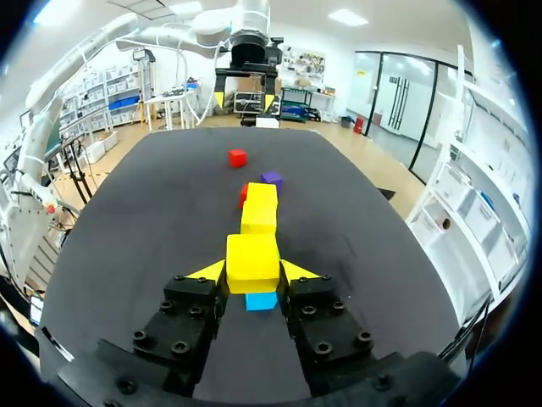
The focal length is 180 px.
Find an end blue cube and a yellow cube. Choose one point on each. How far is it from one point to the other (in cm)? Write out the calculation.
End blue cube: pixel (264, 301), depth ≈ 15.7 cm
Yellow cube: pixel (252, 269), depth ≈ 9.3 cm
Offset in the image plane ≈ 6.5 cm
Depth offset = 15.7 - 9.3 = 6.4 cm
Straight-line distance = sqrt(offset in the image plane^2 + depth offset^2) = sqrt(6.5^2 + 6.4^2) = 9.1 cm
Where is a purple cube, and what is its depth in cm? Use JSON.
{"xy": [272, 177], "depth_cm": 31.8}
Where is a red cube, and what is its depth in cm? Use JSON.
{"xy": [238, 157], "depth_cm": 38.4}
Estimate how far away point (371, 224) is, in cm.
28.4
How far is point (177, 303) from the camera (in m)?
0.061
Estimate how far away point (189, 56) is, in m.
2.872
